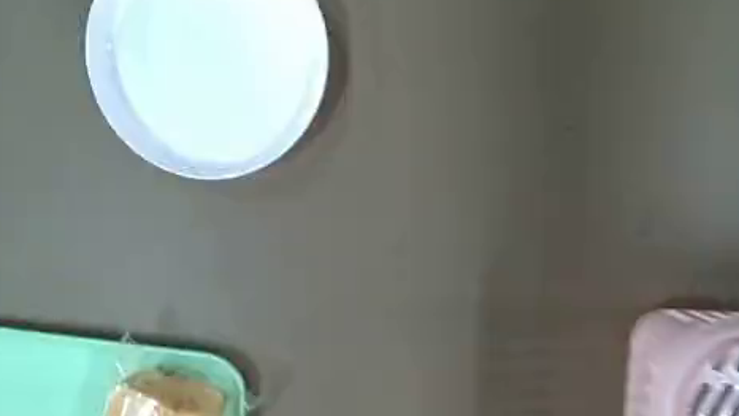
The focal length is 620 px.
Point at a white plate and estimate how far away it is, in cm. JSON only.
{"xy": [205, 45], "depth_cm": 47.0}
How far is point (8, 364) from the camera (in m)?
0.52
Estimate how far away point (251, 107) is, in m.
0.48
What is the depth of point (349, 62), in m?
0.47
